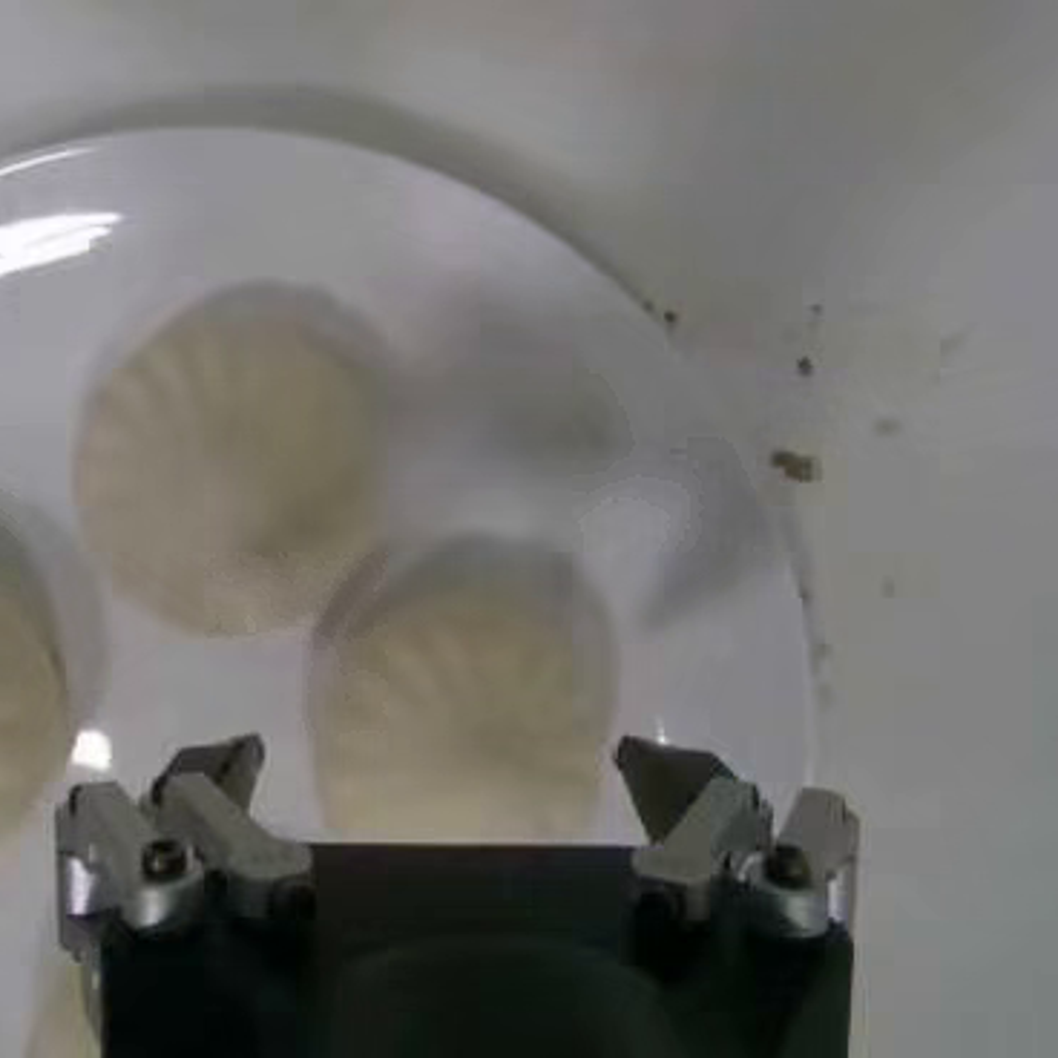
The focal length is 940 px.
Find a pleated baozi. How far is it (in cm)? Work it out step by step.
Position in the image: (461, 691)
Edge pixels: (311, 714), (605, 714)
Size in the image = 605 - 311 = 294 px
Actual size ≈ 8.4 cm
Depth = focal length * actual size / size in the image = 940 * 8.4 / 294 = 26.9 cm
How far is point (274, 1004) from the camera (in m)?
0.13
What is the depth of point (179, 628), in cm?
25.9
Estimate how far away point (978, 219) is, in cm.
28.3
